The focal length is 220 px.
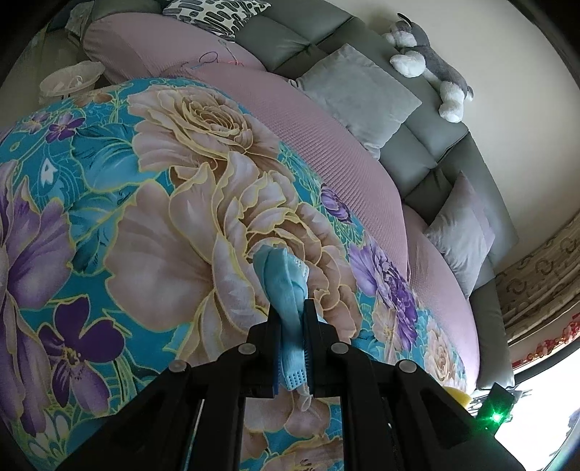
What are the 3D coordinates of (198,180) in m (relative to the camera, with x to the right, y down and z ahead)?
(-0.084, -0.064, 0.186)

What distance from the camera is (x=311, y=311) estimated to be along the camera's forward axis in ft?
0.32

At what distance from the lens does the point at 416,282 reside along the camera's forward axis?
1.630 feet

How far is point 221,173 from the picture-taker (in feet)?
0.69

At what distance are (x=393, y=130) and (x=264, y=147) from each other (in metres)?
0.63

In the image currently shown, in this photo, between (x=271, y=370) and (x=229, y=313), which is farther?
(x=229, y=313)

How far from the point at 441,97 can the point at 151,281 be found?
3.807 feet

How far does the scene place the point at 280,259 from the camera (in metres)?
0.11

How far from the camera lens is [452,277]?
68.6 cm

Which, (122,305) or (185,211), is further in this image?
(185,211)

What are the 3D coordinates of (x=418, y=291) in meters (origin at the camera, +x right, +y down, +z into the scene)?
(0.322, 0.105, 0.479)

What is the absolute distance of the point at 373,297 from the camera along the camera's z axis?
0.934ft

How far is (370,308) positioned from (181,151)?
0.941 feet

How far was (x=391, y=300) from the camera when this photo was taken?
0.31 m

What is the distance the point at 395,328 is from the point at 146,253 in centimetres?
31.8

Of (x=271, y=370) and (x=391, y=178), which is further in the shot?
(x=391, y=178)

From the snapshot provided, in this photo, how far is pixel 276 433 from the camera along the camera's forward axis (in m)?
0.13

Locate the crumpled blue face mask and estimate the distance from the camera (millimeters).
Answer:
[285, 286], 102 millimeters
